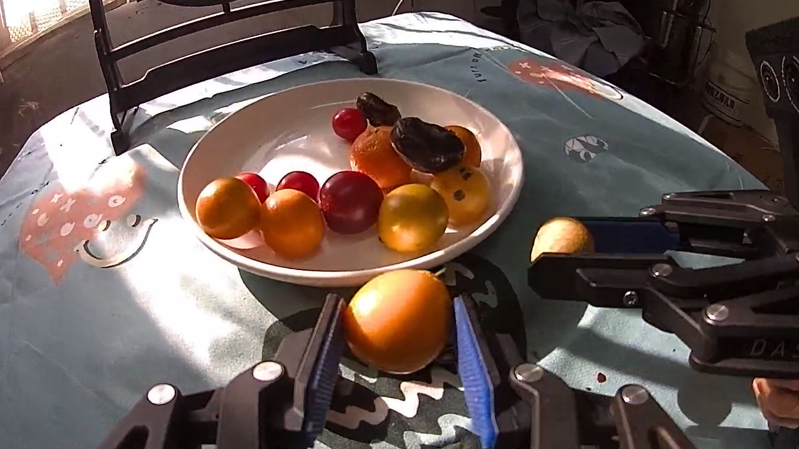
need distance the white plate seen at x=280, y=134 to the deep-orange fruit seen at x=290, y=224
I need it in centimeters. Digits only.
15.5
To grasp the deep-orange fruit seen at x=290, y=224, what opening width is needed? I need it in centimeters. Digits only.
3.7
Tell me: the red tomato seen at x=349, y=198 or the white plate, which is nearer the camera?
red tomato
